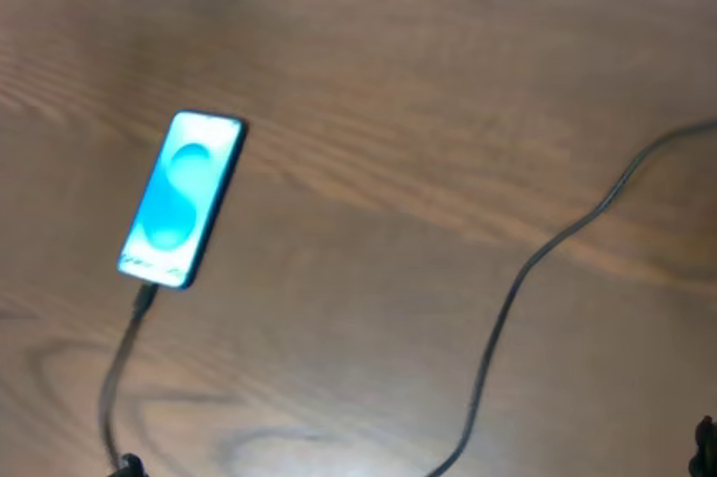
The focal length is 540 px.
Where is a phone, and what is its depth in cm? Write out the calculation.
Pixel: (197, 160)
Opposite edges: (152, 281), (212, 113)
Size in the image = √((212 − 152)² + (281 − 113)²) = 178 px
Actual size ≈ 16.0 cm
Distance = focal length × actual size ÷ size in the image = 540 × 16.0 ÷ 178 = 48.5 cm
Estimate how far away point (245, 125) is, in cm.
48.5
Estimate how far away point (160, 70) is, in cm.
51.8
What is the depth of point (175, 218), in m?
0.471
